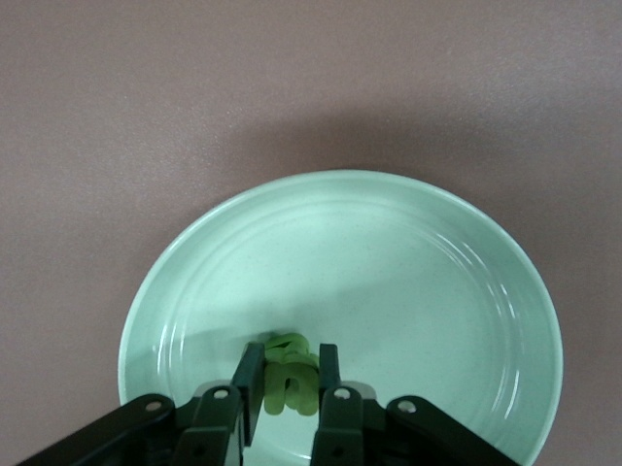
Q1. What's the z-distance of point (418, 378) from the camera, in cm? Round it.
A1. Around 19 cm.

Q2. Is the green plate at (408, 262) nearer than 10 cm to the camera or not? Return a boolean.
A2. False

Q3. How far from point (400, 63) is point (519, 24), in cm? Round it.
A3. Around 5 cm.

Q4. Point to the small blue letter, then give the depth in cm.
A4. No small blue letter in view.

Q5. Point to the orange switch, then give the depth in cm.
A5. Orange switch not found.

